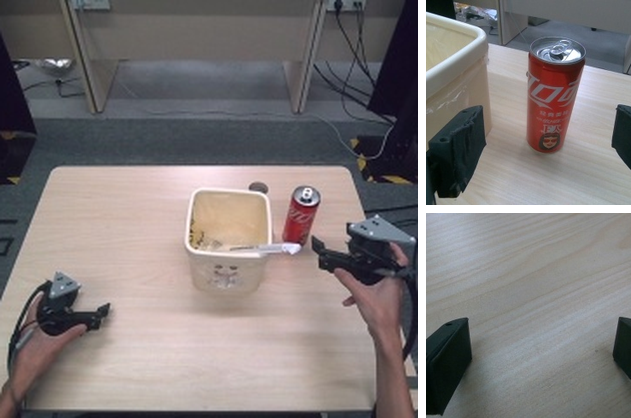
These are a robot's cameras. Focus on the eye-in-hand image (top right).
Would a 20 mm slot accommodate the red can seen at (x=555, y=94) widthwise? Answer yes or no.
no
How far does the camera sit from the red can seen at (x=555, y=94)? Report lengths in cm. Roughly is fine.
Maybe 18 cm.
